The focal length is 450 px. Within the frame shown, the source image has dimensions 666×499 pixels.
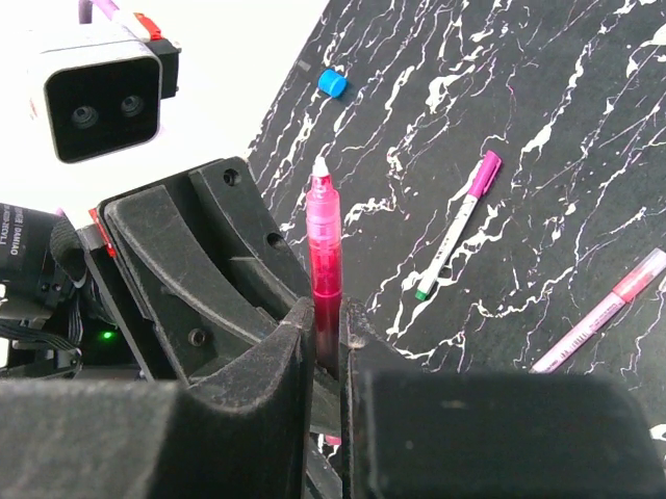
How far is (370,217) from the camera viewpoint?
0.462m

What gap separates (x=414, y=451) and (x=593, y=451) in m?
0.012

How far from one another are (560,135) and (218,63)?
0.444 m

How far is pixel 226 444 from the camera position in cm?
5.0

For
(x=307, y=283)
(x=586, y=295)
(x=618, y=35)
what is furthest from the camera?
(x=618, y=35)

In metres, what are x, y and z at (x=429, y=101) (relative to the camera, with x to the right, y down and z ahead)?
(0.097, -0.149, 0.452)

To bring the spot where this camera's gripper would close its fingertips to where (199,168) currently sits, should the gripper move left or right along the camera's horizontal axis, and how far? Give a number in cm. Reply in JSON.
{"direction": "left", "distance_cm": 5.2}

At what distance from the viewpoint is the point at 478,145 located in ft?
1.317

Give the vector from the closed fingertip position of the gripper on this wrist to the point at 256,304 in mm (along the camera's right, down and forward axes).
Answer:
(-30, 3, 39)

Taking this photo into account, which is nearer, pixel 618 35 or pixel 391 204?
pixel 618 35

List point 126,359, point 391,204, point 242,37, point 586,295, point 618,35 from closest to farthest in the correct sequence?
point 126,359, point 586,295, point 618,35, point 391,204, point 242,37

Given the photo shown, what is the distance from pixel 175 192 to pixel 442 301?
0.264 meters

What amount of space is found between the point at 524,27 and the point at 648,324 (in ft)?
0.914

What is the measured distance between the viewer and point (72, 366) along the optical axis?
251 mm

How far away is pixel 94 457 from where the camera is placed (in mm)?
31

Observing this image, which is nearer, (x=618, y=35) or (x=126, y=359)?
(x=126, y=359)

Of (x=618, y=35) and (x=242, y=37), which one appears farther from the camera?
(x=242, y=37)

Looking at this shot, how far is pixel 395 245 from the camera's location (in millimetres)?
433

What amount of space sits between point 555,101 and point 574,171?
6.6 cm

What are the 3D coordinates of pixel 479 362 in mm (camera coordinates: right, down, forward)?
(116, 89, 350)

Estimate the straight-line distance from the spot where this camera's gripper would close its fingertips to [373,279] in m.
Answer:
0.295

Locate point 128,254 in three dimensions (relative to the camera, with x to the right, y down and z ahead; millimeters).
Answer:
(-74, 2, 166)

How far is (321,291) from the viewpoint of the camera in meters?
0.140

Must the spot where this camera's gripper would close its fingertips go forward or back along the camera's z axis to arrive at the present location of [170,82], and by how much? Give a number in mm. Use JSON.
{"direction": "forward", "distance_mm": 36}

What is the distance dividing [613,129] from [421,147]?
0.551ft

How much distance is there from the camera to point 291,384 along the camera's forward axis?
0.084 m

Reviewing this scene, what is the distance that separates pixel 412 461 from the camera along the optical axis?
0.099ft
